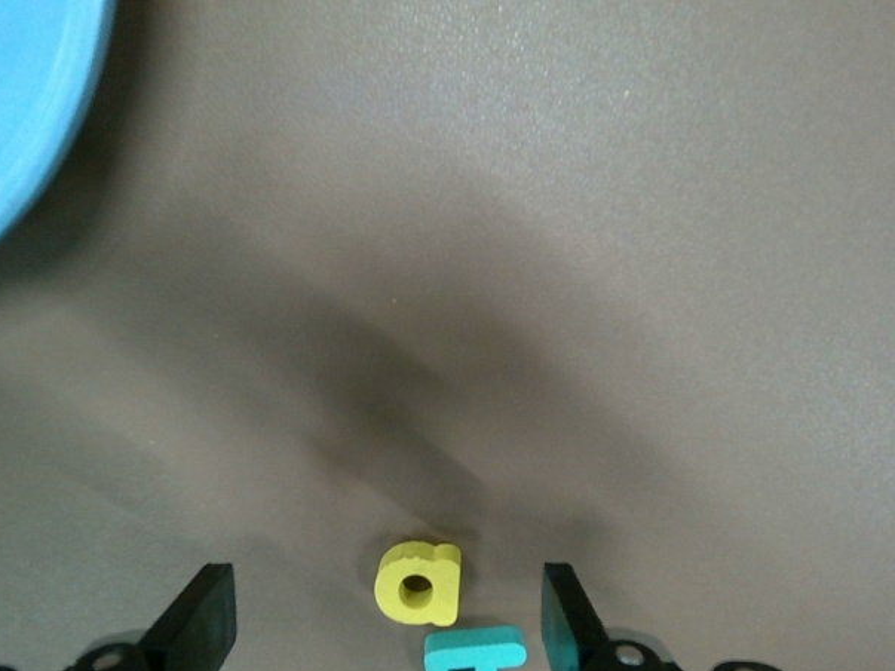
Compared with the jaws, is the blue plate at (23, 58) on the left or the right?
left
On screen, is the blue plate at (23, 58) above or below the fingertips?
above
